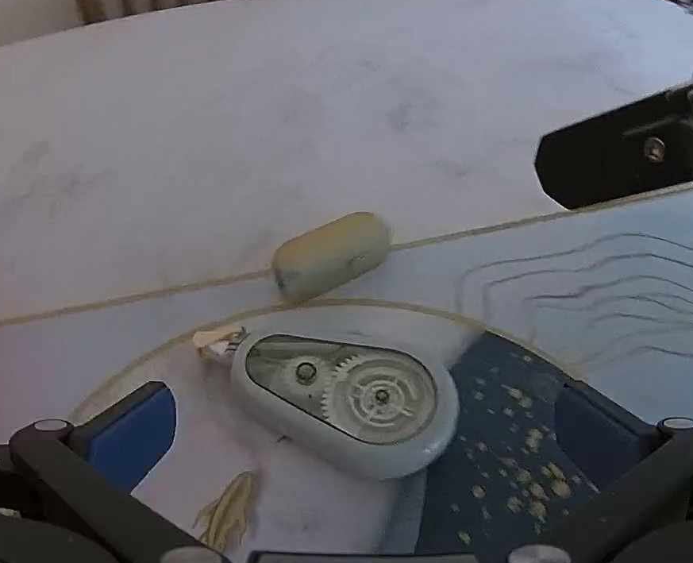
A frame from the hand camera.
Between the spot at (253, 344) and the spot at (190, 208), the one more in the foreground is the spot at (253, 344).
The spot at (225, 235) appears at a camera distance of 11.0 inches.
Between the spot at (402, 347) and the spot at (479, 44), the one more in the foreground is the spot at (402, 347).
